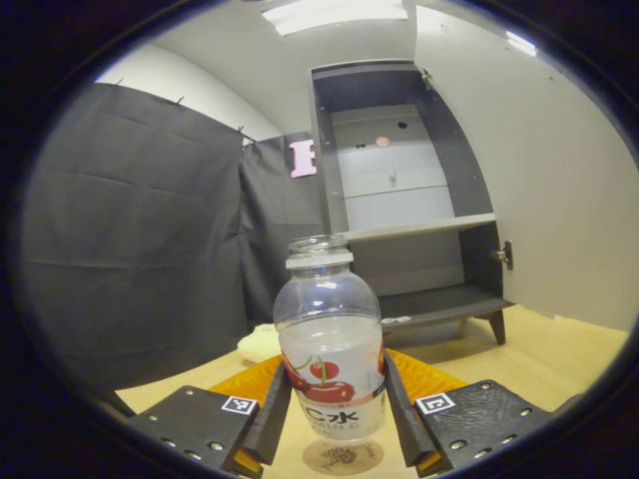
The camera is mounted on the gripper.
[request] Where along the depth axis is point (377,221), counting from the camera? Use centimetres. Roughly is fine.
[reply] Looks like 68 centimetres.
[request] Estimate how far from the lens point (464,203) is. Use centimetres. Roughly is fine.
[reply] It's about 50 centimetres away.
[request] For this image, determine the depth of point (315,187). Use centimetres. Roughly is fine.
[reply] It's 114 centimetres away.
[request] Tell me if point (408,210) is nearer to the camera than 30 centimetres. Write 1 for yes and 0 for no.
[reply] 0
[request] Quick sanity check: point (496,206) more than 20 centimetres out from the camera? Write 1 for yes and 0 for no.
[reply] 1
